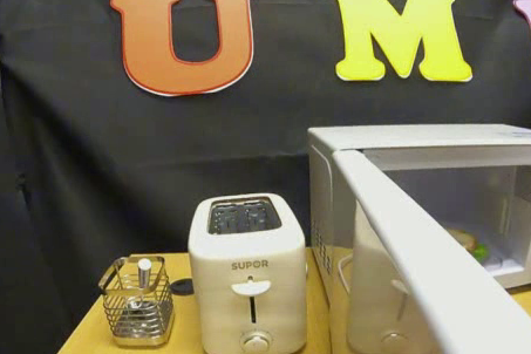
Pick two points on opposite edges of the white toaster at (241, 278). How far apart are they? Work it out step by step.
True size ≈ 11.3 cm
Edge pixels: (193, 284), (308, 270)
Size in the image = √((308 − 193)² + (284 − 270)²) = 116 px
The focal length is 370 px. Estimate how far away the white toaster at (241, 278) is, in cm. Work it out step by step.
Distance = focal length × true size ÷ size in the image = 370 × 11.3 ÷ 116 = 36.0 cm
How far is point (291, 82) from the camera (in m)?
0.71
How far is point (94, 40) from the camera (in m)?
0.65
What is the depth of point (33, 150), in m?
0.68
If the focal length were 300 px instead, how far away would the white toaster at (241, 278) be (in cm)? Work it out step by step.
Distance = focal length × true size ÷ size in the image = 300 × 11.3 ÷ 116 = 29.2 cm
